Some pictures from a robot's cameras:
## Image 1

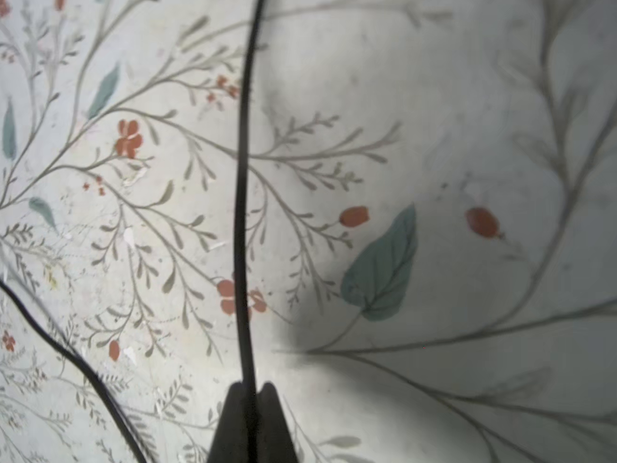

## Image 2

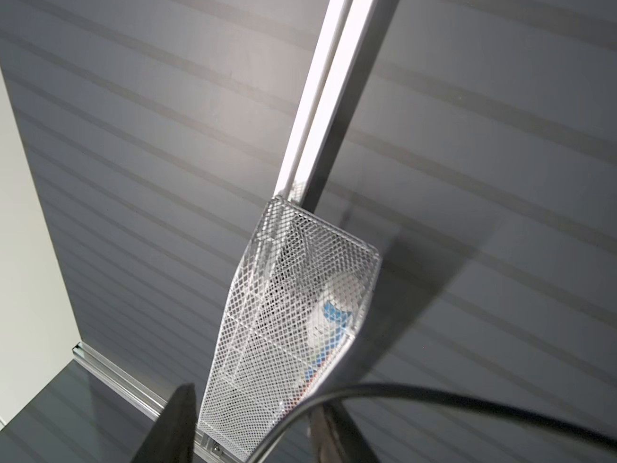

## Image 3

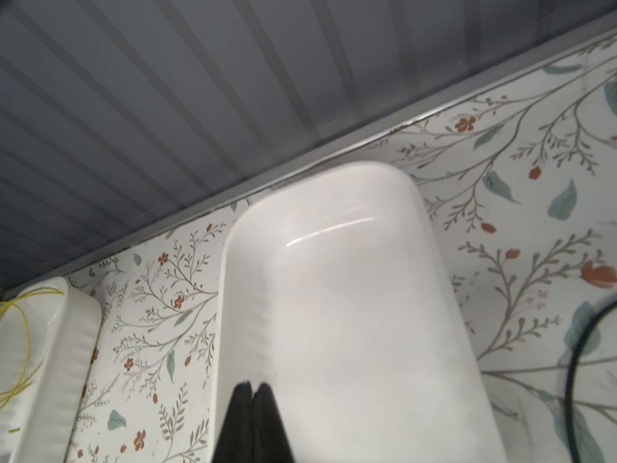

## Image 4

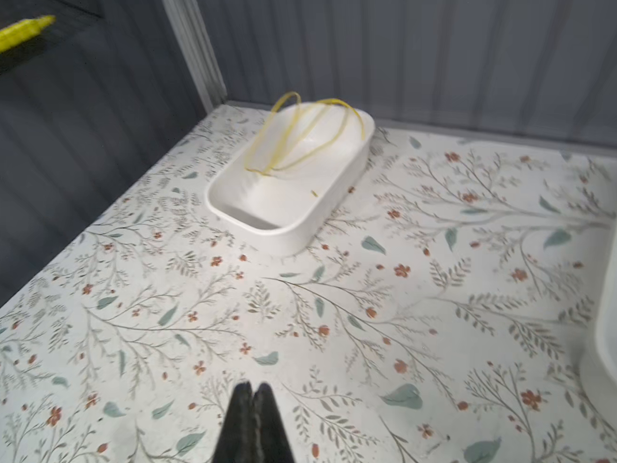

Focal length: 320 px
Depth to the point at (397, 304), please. About 0.360m from the camera.
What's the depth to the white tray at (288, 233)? It's roughly 0.365m from the lens.
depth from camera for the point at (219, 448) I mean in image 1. That's 0.068m.
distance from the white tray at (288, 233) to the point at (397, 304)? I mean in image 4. approx 0.135m
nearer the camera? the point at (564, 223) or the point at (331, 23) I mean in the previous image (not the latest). The nearer one is the point at (564, 223).
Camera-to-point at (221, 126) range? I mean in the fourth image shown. Estimated at 0.652m.
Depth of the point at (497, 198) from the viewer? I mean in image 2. Looks like 0.295m.
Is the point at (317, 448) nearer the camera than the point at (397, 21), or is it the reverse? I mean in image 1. The point at (397, 21) is closest.
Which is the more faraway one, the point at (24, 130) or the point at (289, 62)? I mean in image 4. The point at (289, 62) is farther.
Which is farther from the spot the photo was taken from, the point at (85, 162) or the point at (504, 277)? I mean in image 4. The farther one is the point at (85, 162).
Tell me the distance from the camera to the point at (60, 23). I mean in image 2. Its depth is about 0.323m.
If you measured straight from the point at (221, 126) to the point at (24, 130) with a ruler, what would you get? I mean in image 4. roughly 0.348m
